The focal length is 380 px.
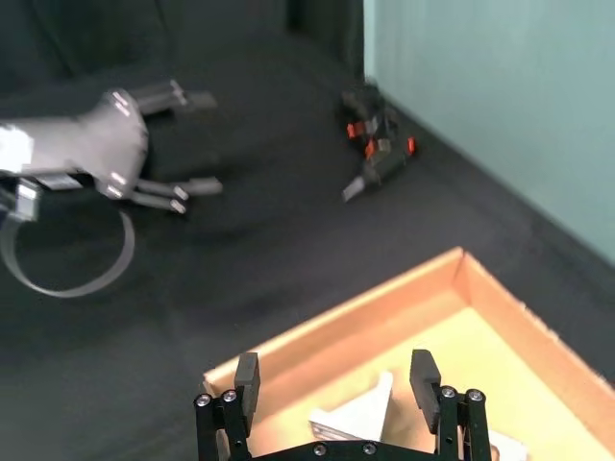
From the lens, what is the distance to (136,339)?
0.287 meters

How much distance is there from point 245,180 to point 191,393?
0.223 m

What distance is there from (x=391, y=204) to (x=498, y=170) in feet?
1.563

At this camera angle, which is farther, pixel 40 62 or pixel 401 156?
pixel 40 62

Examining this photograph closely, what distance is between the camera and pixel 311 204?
14.87 inches

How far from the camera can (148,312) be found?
0.990 feet

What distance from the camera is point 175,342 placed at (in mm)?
284

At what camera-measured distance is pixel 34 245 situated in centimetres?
35.4

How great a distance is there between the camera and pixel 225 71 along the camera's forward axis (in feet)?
1.901

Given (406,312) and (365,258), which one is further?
(365,258)

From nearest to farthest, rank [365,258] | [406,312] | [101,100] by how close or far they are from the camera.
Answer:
[406,312] → [365,258] → [101,100]

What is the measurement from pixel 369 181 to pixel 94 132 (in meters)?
0.240

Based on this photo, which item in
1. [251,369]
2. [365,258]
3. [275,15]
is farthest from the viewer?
[275,15]

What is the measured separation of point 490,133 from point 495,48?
0.150 m

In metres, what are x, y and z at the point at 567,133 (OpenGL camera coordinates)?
(0.403, 0.153, -0.580)

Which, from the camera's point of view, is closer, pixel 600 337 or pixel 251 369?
pixel 251 369

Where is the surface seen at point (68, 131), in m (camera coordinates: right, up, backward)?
(-0.164, 0.069, -0.259)

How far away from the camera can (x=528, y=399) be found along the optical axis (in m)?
0.245

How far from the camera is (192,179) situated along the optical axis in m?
0.410

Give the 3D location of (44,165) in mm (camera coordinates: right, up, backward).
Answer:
(-173, 43, -247)

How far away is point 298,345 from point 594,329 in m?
0.218

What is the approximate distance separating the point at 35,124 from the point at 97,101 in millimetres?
317

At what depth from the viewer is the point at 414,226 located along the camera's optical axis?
1.154 ft
